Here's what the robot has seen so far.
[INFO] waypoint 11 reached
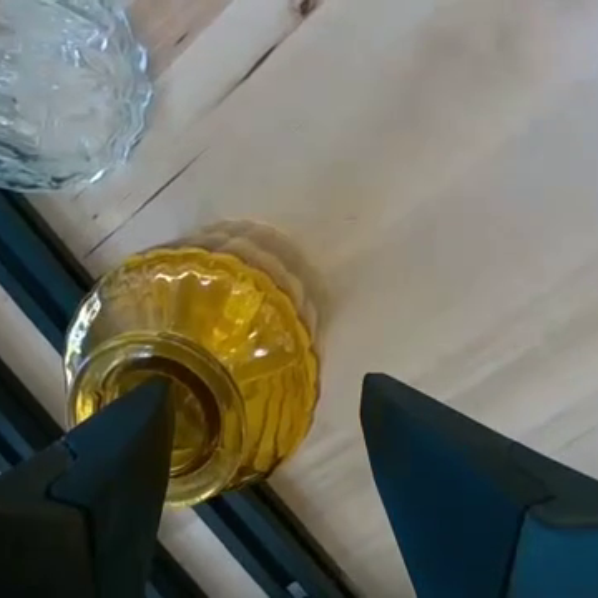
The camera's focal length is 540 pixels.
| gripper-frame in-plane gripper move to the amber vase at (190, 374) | Left by 18 millimetres and up by 4 millimetres |
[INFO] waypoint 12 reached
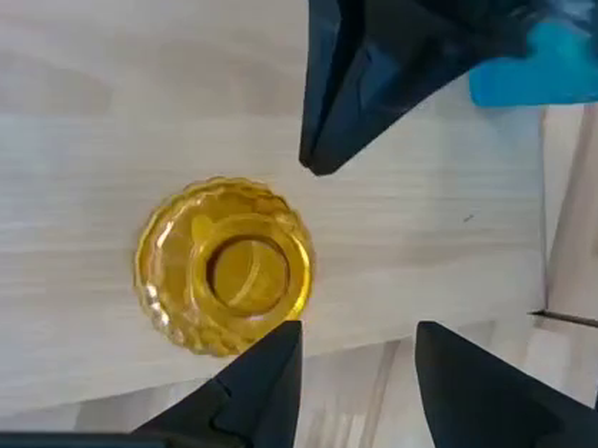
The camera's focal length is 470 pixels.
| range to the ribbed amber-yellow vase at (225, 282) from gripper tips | 48 millimetres |
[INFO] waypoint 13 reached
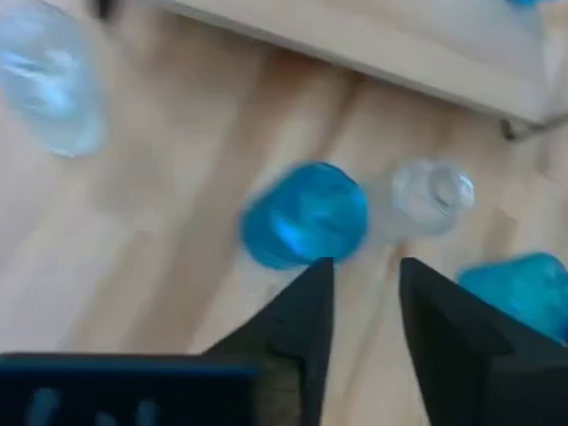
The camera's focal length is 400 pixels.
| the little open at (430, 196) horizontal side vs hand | Right |
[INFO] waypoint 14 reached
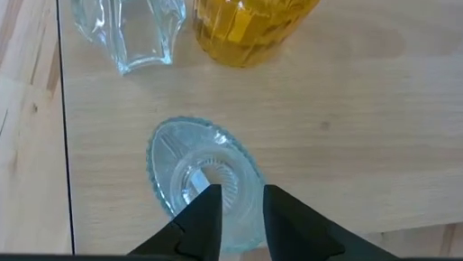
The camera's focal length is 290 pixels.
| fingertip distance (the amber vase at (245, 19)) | 83 millimetres |
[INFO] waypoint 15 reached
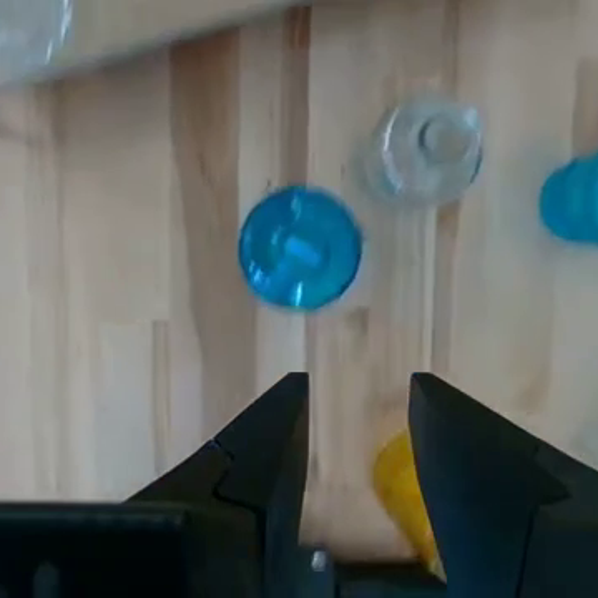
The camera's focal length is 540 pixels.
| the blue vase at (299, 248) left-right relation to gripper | Left |
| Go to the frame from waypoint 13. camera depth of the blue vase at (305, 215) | 229 millimetres |
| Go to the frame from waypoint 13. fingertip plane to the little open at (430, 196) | 158 millimetres |
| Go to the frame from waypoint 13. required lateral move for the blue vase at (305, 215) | Left |
